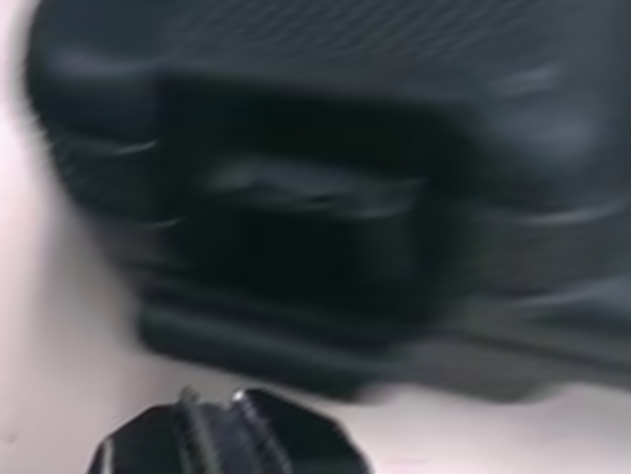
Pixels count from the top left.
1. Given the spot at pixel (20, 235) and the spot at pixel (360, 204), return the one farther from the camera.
spot at pixel (20, 235)
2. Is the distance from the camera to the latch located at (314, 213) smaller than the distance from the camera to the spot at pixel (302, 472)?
no
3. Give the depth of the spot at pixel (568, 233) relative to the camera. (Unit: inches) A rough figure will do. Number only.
4
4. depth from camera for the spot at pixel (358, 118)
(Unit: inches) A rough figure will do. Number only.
4
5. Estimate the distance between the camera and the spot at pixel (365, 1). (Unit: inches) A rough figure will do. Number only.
4
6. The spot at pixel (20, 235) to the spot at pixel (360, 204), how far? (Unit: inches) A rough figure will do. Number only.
3
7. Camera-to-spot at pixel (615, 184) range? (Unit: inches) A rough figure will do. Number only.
4
